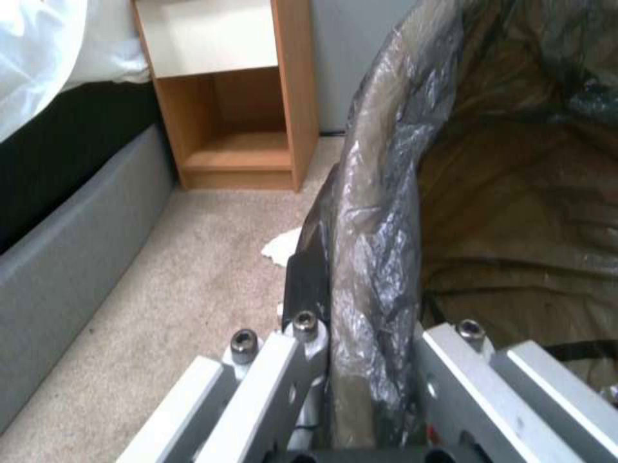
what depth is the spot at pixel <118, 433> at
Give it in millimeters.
It's roughly 506 mm from the lens.
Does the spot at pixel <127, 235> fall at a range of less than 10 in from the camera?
no
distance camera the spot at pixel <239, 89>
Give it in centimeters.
116.3 cm or so.
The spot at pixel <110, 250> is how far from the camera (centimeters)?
It's about 72.8 cm away.
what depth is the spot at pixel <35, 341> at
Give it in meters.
Roughly 0.571 m.
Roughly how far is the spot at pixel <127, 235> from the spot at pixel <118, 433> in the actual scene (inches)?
Somewhere around 15.4 in.
